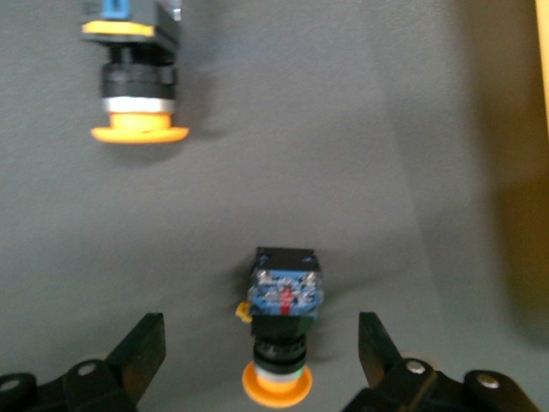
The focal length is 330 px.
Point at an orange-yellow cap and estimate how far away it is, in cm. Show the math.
Pixel: (269, 394)
Opposite edges: (242, 383), (310, 389)
Size in pixels = sqrt((310 - 242)^2 + (389 - 383)^2) = 68 px
True size: about 3.7 cm
Distance = focal length * true size / size in pixels = 330 * 3.7 / 68 = 18.0 cm
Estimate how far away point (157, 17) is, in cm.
12.4
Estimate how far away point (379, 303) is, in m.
0.20
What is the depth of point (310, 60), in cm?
16.0
